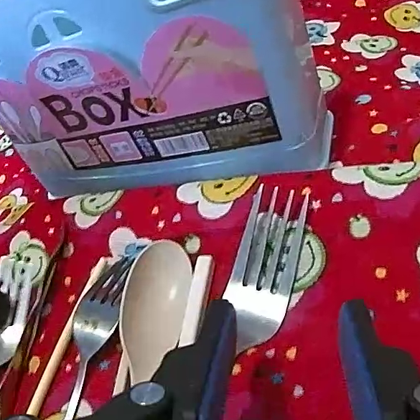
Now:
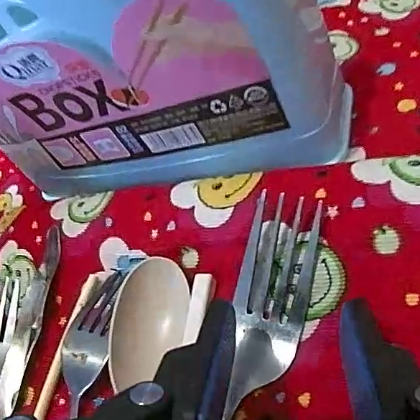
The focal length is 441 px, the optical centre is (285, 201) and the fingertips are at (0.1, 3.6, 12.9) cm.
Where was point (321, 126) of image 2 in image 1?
[307, 140]
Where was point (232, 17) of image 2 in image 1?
[245, 44]
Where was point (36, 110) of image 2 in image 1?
[63, 111]
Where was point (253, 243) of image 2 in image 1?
[249, 230]
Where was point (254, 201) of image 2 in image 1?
[251, 197]
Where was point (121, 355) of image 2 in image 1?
[130, 323]
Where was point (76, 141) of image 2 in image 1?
[94, 142]
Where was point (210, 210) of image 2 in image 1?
[212, 204]
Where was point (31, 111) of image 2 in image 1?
[59, 112]
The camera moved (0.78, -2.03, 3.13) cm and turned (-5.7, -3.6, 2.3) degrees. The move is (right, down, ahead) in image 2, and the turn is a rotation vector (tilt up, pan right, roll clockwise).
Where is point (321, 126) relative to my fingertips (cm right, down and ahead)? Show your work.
Same point in image 1: (307, 140)
Lens distortion: small
Without the rotation = (307, 140) rotated by (5.7, 3.6, -2.3) degrees = (332, 93)
Disparity in y = 93 - 126 = -33 px
Pixels from centre = 93 - 201 = -108 px
Depth = (focal length · move down - pixels from centre · move ahead) / disparity = (441 · (-2.03) - (-108) · 3.13) / (-33) = (-895.23 - (-338.04)) / (-33) = -557.19 / (-33) = 16.9 cm
Right of the camera = (x - centre x) · depth / focal length = (321 - 285) · 16.9 / 441 = 1.4 cm
Down from the camera = (y - centre y) · depth / focal length = (126 - 201) · 16.9 / 441 = -2.9 cm
Offset = (right, down, depth) - fingertips = (1.4, -2.9, 16.9) - (0.1, 3.6, 12.9) = (1.3, -6.5, 4.0) cm
Would the fingertips close on that exact spot? no
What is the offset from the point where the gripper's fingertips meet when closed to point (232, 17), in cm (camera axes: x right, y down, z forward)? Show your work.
Same point in image 1: (245, 44)
Lens distortion: noticeable, but triangulation still works here
Without the rotation = (245, 44) rotated by (5.7, 3.6, -2.3) degrees = (264, -5)
Disparity in x = 264 - 232 = 32 px
Pixels from centre = 264 - 285 = -21 px
Depth = (focal length · move right - pixels from centre · move ahead) / disparity = (441 · 0.78 - (-21) · 3.13) / 32 = (343.98 - (-65.73)) / 32 = 409.71 / 32 = 12.8 cm
Right of the camera ≈ -1.6 cm
Down from the camera ≈ -5.7 cm
Offset = (right, down, depth) - fingertips = (-1.6, -5.7, 12.8) - (0.1, 3.6, 12.9) = (-1.7, -9.3, -0.1) cm
Would the fingertips close on that exact spot? no
